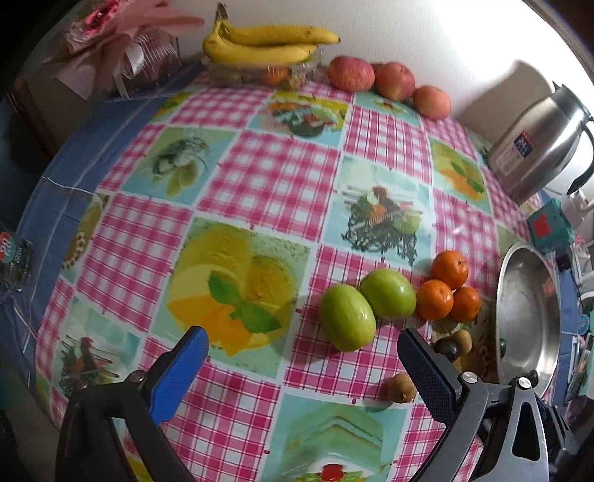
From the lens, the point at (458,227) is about 23.2 cm away.
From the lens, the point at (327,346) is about 17.6 cm away.
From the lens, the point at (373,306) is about 16.6 cm away.
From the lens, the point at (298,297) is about 18.7 cm away.
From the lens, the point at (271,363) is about 16.6 cm away.
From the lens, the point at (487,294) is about 20.7 cm away.
